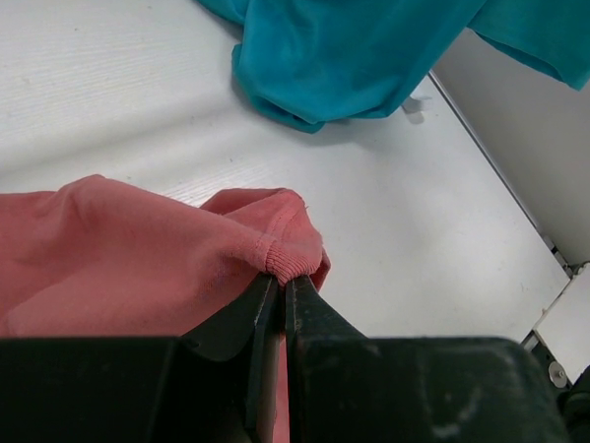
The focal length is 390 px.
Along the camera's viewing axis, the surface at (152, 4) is 17.1 inches out.
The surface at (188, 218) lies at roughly 6.6 inches from the camera.
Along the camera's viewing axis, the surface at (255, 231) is 5.6 inches out.
